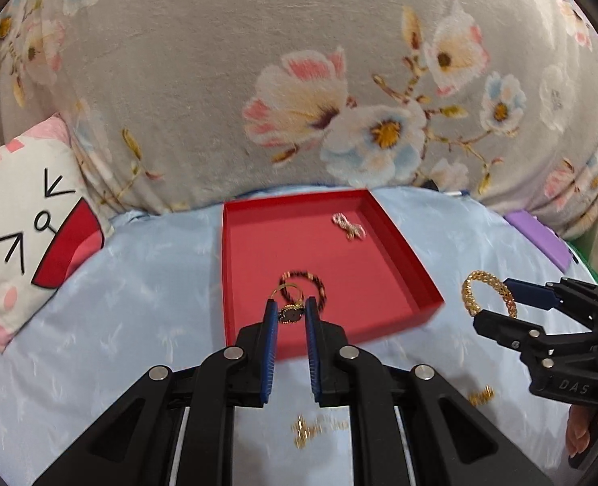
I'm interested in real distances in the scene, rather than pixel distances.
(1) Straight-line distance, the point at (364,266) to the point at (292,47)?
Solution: It comes to 35.1 centimeters.
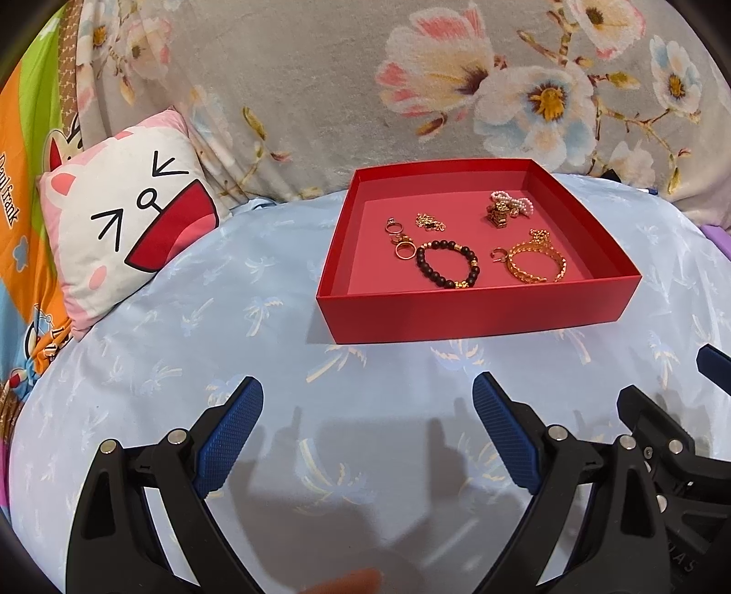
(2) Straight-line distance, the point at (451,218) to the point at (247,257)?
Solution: It comes to 25.5 centimeters.
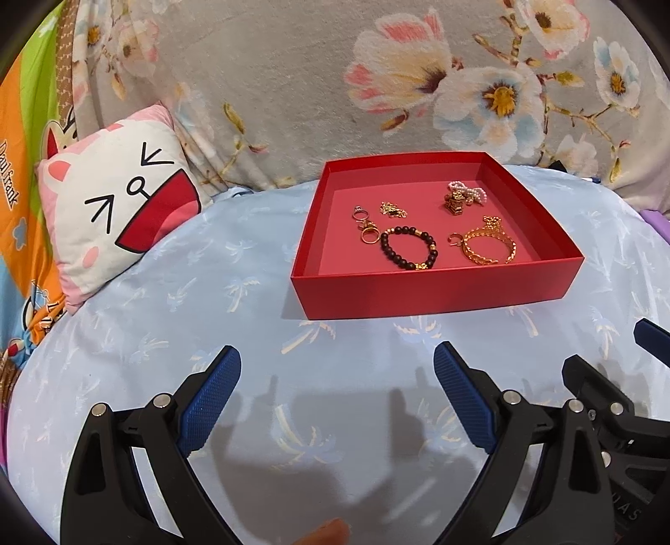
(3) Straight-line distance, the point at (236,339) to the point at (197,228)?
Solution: It comes to 26.9 centimeters.
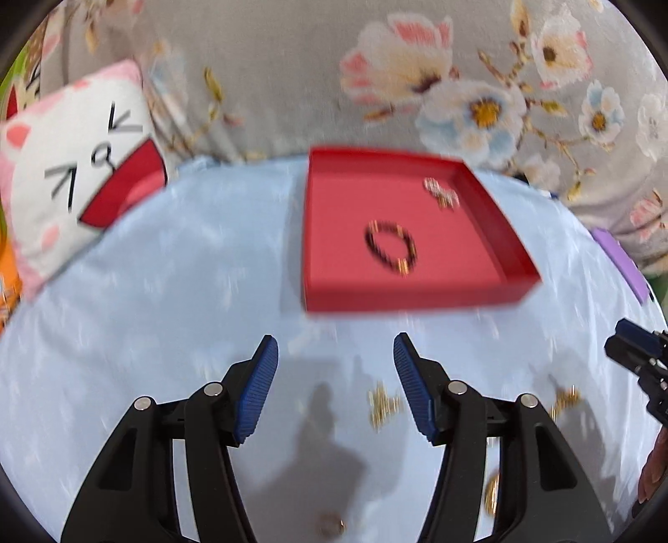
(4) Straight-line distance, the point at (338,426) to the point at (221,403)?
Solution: It comes to 11.7 centimeters.
